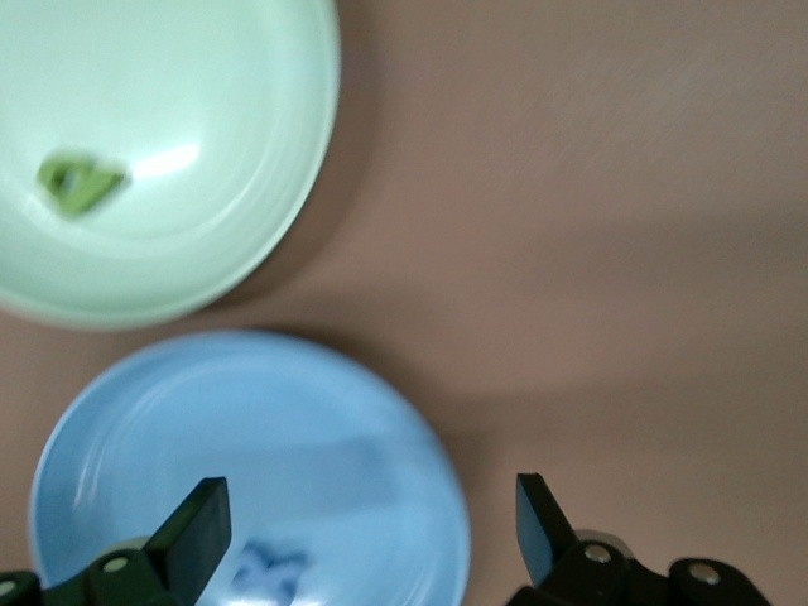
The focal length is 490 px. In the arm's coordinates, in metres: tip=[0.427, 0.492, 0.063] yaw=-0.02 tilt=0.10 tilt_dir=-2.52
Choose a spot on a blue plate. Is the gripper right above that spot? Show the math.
Blue plate: at (349, 508)
Where the gripper would land: (391, 415)
Offset right in the image ≈ -0.021 m
Offset up in the image ≈ -0.048 m
Image right, in the arm's axes = (cos(yaw), sin(yaw)) = (cos(-0.02), sin(-0.02)) = (1.000, -0.020)
Image up, in the arm's axes = (-sin(yaw), cos(yaw)) = (0.020, 1.000)
Move = offset right * image right + offset up * image up = -0.021 * (1.000, -0.020) + (-0.048) * (0.020, 1.000) = (-0.022, -0.048) m
Target = tip + move = (0.427, 0.492) + (-0.022, -0.048) = (0.405, 0.444) m
Length of the move = sqrt((-0.022)^2 + (-0.048)^2) = 0.053 m
Lined up (within 0.02 m)? 0.053 >= 0.02, so no
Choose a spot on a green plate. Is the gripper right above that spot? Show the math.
Green plate: at (167, 125)
Where the gripper would land: (391, 415)
Offset right in the image ≈ -0.097 m
Offset up in the image ≈ 0.128 m
Image right, in the arm's axes = (cos(yaw), sin(yaw)) = (cos(-0.02), sin(-0.02)) = (1.000, -0.020)
Image up, in the arm's axes = (-sin(yaw), cos(yaw)) = (0.020, 1.000)
Move = offset right * image right + offset up * image up = -0.097 * (1.000, -0.020) + 0.128 * (0.020, 1.000) = (-0.094, 0.130) m
Target = tip + move = (0.427, 0.492) + (-0.094, 0.130) = (0.333, 0.622) m
Length of the move = sqrt((-0.094)^2 + 0.130^2) = 0.160 m
Lined up (within 0.02 m)? 0.160 >= 0.02, so no
